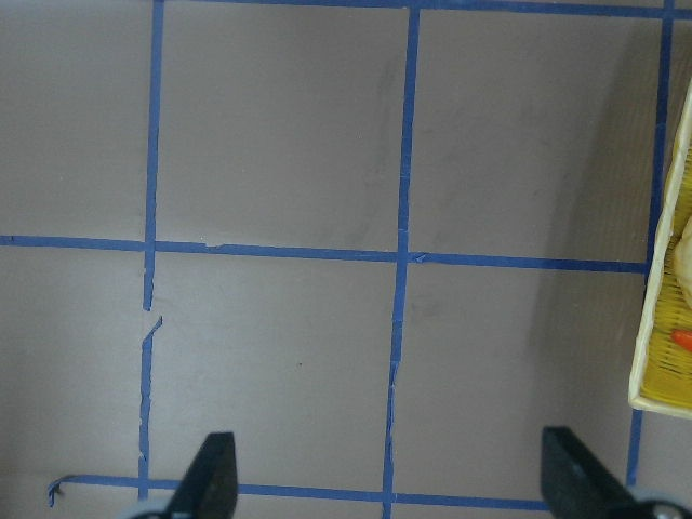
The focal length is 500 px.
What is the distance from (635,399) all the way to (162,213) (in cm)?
45.5

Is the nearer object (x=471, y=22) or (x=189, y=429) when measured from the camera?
(x=471, y=22)

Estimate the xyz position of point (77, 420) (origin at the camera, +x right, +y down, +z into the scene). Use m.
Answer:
(-0.270, 0.159, 0.500)

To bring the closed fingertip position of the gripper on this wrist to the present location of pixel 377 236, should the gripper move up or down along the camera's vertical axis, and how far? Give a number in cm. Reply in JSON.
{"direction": "up", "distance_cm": 8.2}

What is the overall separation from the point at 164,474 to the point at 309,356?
18.9 cm

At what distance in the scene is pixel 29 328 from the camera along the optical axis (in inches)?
19.52

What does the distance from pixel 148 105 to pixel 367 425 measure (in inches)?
14.74

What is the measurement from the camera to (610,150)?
1.546 ft

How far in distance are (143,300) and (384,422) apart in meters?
0.265

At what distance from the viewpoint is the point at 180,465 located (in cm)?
50.0

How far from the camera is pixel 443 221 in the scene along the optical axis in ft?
1.572

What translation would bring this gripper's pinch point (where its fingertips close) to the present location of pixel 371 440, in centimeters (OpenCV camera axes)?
(1.2, 11.8, 33.3)

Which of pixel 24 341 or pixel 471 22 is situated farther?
pixel 24 341

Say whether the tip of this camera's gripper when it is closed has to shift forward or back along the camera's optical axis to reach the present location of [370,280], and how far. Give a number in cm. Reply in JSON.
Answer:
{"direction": "forward", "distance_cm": 32.4}

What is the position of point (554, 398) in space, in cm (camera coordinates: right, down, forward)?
(20.1, 13.3, 48.7)

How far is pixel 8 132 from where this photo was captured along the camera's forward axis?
0.484 meters

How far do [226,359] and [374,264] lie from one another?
173mm

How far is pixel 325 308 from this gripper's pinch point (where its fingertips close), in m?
0.328

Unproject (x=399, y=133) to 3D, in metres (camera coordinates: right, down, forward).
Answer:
(0.049, -0.121, 0.475)

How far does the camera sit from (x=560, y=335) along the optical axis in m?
0.483

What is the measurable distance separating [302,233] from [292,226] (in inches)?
0.44

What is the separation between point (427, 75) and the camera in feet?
1.545

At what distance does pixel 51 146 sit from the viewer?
19.05 inches

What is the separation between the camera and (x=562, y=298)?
481 millimetres
